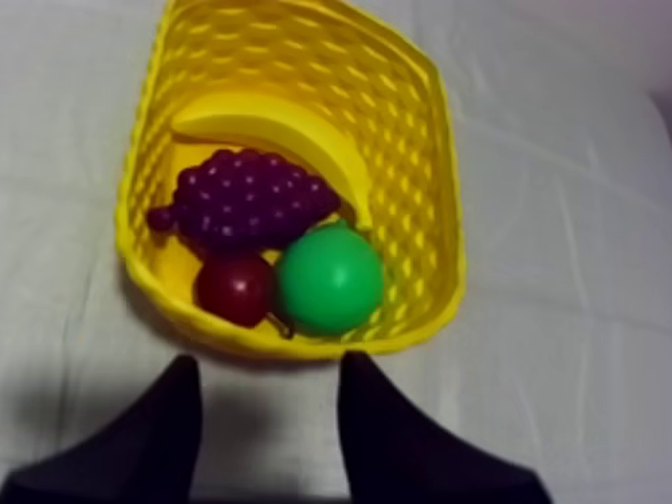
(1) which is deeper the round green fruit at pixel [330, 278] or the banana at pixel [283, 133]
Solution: The banana sits farther back.
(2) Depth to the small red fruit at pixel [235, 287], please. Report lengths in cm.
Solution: 29.1 cm or so.
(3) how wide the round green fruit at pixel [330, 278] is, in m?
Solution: 0.065 m
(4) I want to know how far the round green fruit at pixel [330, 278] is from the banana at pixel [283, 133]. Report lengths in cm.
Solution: My estimate is 12.2 cm.
